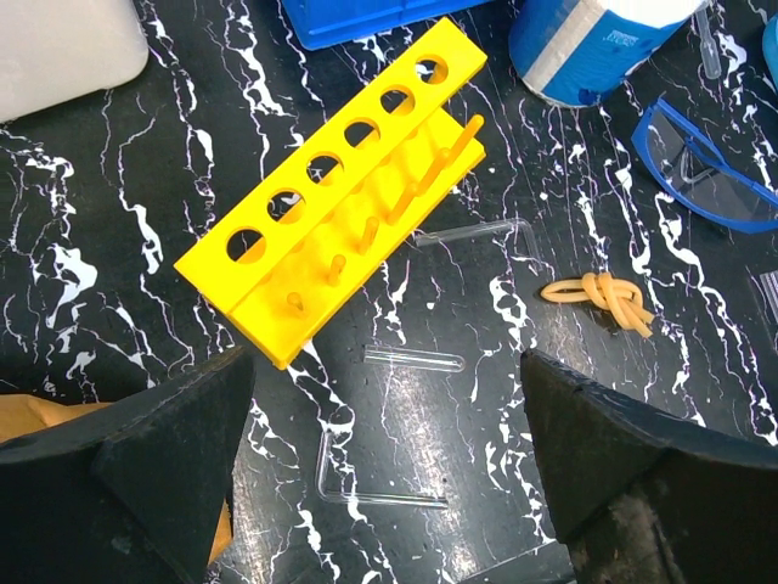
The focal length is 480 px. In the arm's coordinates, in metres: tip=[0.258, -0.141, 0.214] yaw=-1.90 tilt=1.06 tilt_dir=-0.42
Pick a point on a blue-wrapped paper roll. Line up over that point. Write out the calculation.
Blue-wrapped paper roll: pixel (574, 48)
Going straight down, the gripper lands at: (342, 374)
Error right in the picture ≈ 0.159 m
Error up in the picture ≈ 0.239 m
Picture right, in the arm's axes = (cos(yaw), sin(yaw)) = (cos(-1.90), sin(-1.90)) = (-0.323, -0.946)
Picture up, in the arm's axes = (-sin(yaw), cos(yaw)) = (0.946, -0.323)
Move = error right × picture right + error up × picture up = 0.159 × (-0.323, -0.946) + 0.239 × (0.946, -0.323) = (0.175, -0.228) m
Goal = tip + move = (0.258, -0.141) + (0.175, -0.228) = (0.433, -0.369) m
Length of the move = √(0.175² + (-0.228)²) = 0.287 m
Lined up to begin with (within 0.02 m)? 0.287 ≥ 0.02, so no
